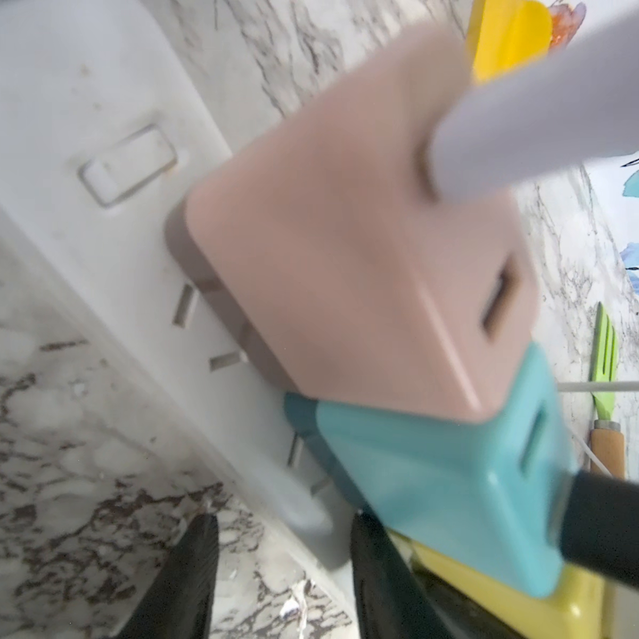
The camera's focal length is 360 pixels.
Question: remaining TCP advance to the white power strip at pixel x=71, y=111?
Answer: 2.5 centimeters more.

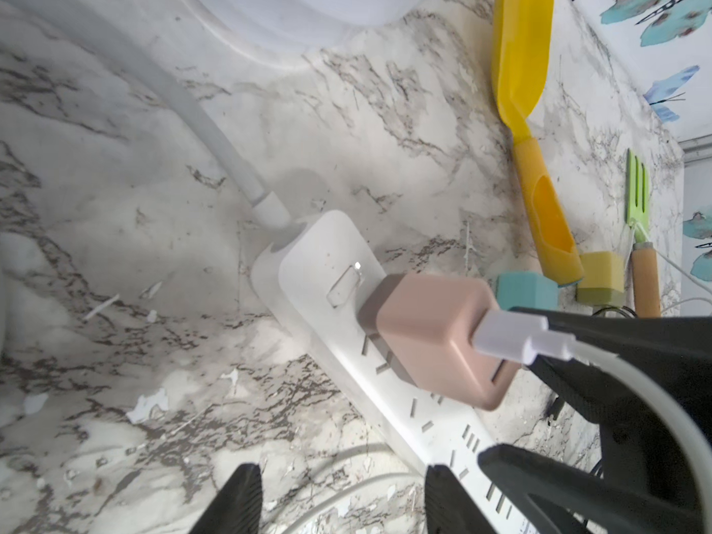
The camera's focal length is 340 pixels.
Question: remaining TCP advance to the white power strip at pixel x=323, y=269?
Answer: 5.4 centimeters more.

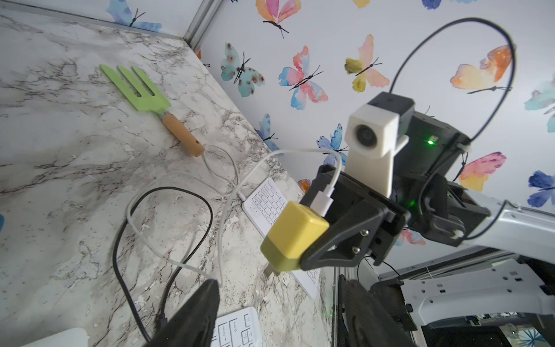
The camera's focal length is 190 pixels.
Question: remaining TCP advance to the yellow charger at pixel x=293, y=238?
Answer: 4.1 centimeters more.

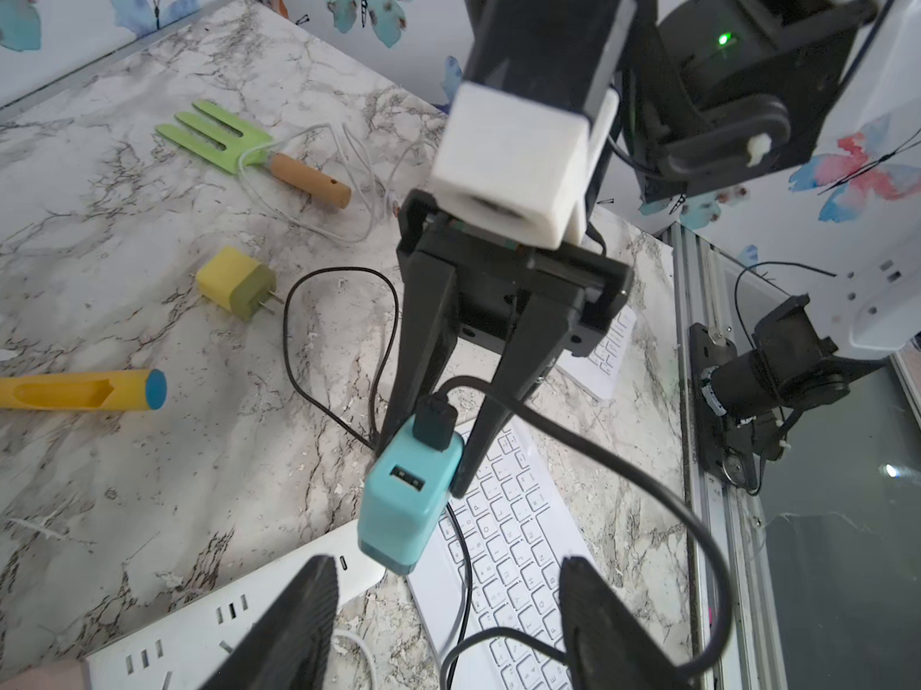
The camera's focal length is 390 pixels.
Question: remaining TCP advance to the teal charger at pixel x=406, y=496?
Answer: 3.4 centimeters more.

